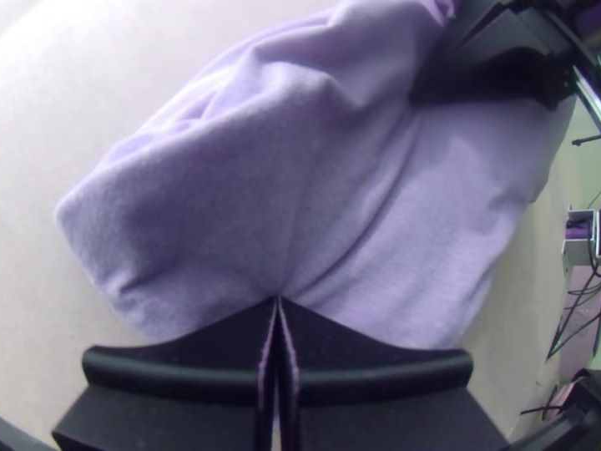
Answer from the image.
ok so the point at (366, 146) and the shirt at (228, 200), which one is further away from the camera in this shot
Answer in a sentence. Of the point at (366, 146) and the shirt at (228, 200), the more remote from the camera is the point at (366, 146).
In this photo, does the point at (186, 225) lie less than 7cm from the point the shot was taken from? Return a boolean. False
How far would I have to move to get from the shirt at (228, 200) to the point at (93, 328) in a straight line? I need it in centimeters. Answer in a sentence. The actual distance between the shirt at (228, 200) and the point at (93, 328) is close to 6.9cm.
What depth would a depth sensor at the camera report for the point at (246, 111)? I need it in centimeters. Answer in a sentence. The range from the camera to the point at (246, 111) is 8.6cm.
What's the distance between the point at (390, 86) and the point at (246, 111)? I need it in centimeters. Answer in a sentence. In the real scene, the point at (390, 86) and the point at (246, 111) are separated by 8.0cm, point to point.
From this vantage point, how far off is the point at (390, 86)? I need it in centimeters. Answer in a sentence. From the viewpoint of this photo, the point at (390, 86) is 12.5cm away.
